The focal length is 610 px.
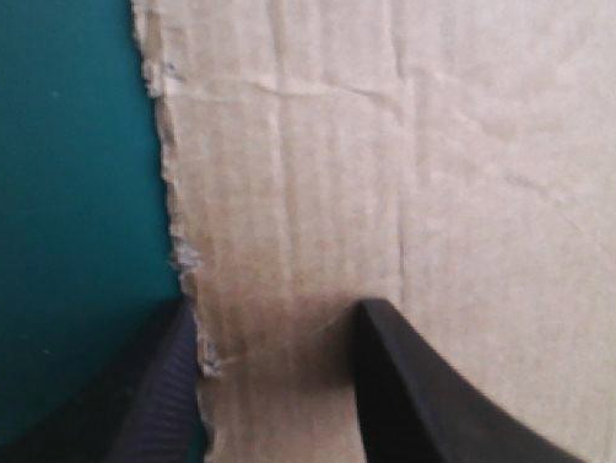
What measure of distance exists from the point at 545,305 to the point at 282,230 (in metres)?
0.058

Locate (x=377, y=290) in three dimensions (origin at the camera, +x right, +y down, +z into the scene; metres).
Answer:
(0.013, 0.011, 0.119)

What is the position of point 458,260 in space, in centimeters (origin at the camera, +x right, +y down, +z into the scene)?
(2.9, 0.6, 12.1)

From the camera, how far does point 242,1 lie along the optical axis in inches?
3.75

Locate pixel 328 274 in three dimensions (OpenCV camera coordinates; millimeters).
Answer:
(4, 8, 116)

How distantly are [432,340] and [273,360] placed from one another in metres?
0.033

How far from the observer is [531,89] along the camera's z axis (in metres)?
0.112

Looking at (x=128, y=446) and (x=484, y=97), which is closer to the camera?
(x=128, y=446)

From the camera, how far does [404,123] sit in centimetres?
10.9

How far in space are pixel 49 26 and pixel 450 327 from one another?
93 mm

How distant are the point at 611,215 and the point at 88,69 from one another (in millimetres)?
102

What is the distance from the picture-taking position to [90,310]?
0.109 m

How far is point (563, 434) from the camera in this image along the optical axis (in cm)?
14.3

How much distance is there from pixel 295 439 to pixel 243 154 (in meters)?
0.061

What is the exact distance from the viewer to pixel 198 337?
0.115 metres

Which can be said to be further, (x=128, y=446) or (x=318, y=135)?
(x=318, y=135)

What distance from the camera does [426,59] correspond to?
105 millimetres

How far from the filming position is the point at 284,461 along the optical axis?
5.13 inches

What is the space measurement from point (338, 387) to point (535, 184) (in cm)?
5.5

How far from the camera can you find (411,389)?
87mm

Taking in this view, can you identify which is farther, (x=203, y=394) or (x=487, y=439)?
(x=203, y=394)
